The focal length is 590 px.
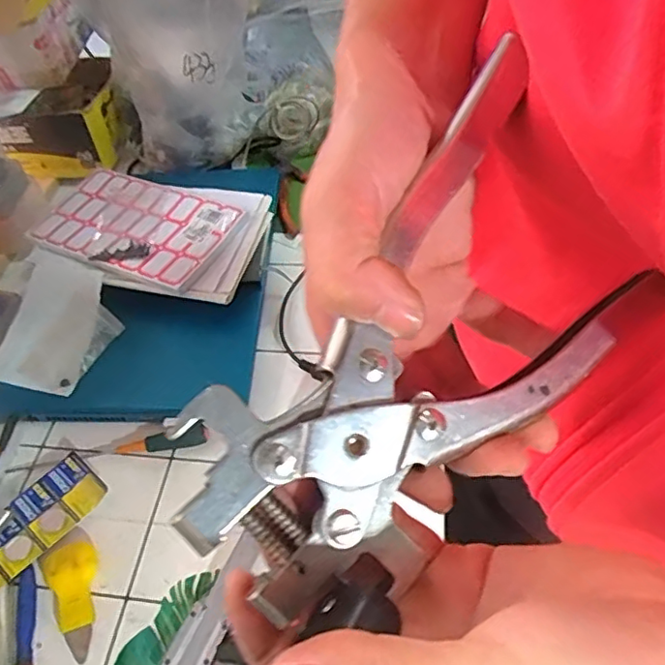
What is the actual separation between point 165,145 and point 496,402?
0.607m

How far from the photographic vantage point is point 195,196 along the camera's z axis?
596 mm

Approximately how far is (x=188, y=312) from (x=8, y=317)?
0.171 meters

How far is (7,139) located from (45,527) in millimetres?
454

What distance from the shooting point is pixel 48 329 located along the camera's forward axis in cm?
52.3

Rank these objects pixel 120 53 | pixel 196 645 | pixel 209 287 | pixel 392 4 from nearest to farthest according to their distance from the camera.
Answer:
pixel 392 4 → pixel 196 645 → pixel 209 287 → pixel 120 53

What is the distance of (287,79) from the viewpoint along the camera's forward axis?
28.35 inches

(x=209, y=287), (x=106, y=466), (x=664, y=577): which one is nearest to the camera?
(x=664, y=577)

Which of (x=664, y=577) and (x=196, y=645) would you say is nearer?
(x=664, y=577)

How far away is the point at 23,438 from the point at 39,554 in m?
0.111

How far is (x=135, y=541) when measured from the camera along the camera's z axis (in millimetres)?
435

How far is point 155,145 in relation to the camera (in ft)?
2.251

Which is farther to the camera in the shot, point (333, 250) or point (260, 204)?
point (260, 204)

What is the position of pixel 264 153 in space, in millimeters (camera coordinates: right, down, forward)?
(-86, -226, 744)

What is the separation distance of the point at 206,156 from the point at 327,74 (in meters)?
0.181

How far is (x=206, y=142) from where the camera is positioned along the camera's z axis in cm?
68.7

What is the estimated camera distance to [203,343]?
0.524 meters

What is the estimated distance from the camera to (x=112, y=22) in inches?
25.09

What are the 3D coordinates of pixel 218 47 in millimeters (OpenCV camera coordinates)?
(-125, -310, 643)

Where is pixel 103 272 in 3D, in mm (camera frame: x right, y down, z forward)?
(-213, -56, 538)

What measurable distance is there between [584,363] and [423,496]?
0.069 m

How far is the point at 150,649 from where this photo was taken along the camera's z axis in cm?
38.2

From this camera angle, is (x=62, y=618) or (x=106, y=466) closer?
(x=62, y=618)
